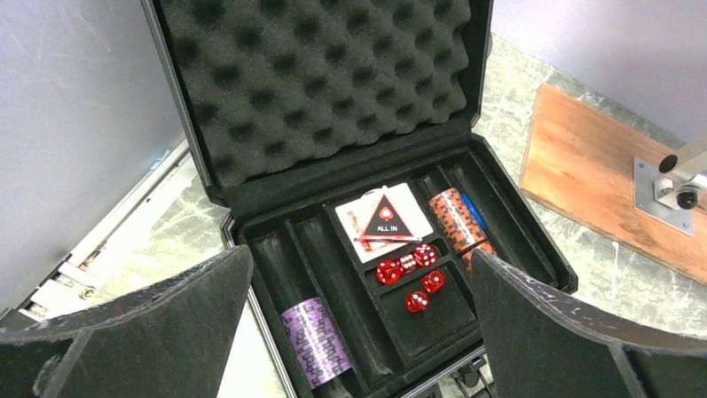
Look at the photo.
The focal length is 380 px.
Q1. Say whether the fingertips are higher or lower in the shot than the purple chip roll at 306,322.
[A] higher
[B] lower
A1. A

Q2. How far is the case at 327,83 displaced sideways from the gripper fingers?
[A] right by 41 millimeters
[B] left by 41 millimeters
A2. B

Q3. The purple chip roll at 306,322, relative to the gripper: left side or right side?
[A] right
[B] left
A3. B

